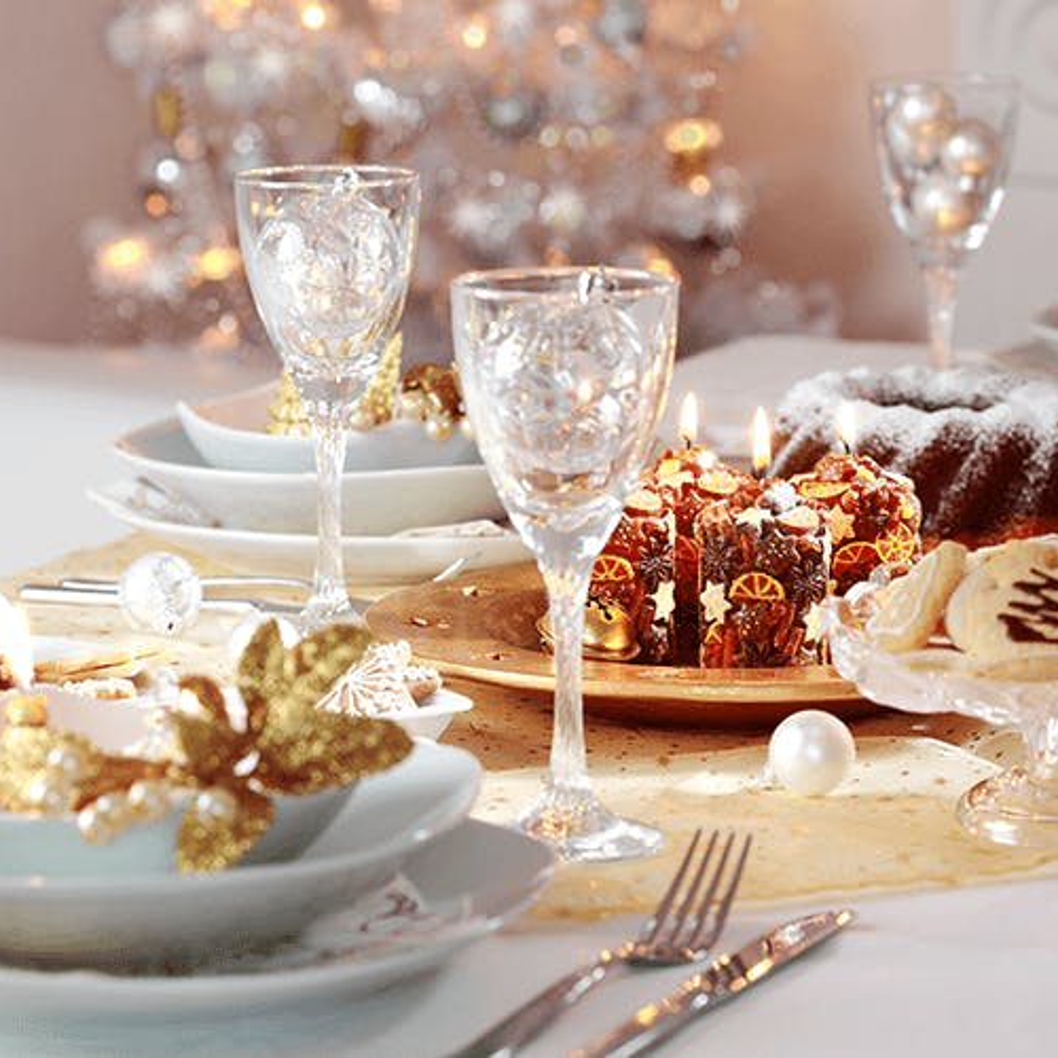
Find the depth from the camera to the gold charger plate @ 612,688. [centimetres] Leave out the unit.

151.0

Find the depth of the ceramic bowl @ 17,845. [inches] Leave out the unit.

48.3

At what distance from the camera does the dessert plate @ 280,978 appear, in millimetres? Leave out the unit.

1173

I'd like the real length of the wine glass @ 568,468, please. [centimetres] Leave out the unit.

20.2

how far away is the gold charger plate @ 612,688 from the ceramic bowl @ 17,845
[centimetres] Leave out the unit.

34.6

